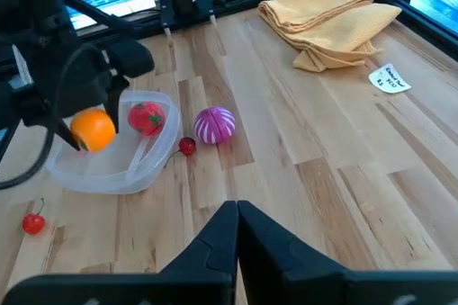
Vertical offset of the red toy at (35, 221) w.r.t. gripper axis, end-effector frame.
Measured in the wrist cam image, the red toy at (35, 221)'s vertical distance from the end effector's aim line is 0.14 m down.

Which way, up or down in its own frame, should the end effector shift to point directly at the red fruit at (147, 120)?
To aim directly at the red fruit at (147, 120), the end effector must shift, in its own frame, down.

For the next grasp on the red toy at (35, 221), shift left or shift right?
To bring the tool in line with the red toy at (35, 221), nudge it left.

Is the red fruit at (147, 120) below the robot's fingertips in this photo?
No.

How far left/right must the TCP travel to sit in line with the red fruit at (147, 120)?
The lateral shift required before the jaws line up with the red fruit at (147, 120) is 0.10 m left.

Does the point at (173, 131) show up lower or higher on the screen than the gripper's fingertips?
The point at (173, 131) is higher in the photo.

